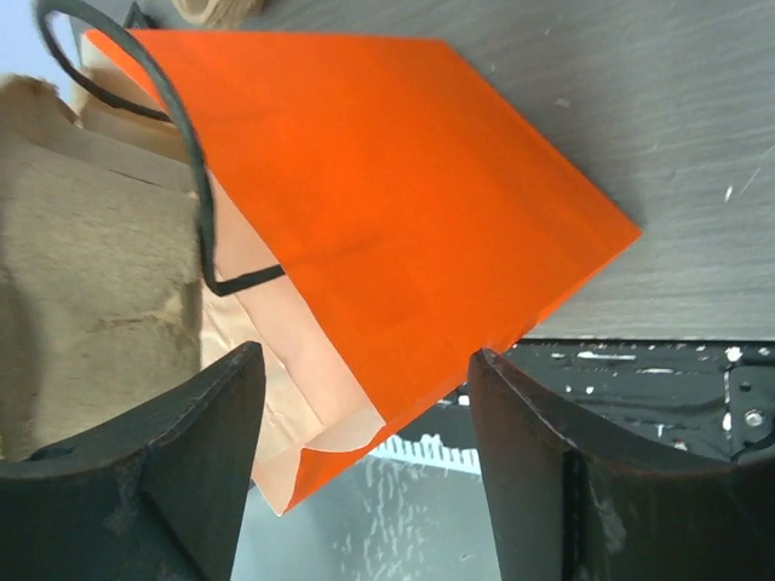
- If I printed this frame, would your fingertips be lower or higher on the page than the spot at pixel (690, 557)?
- higher
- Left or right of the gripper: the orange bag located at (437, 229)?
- right
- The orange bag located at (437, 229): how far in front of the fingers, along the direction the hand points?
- 3.8 in
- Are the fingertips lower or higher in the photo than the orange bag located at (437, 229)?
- lower
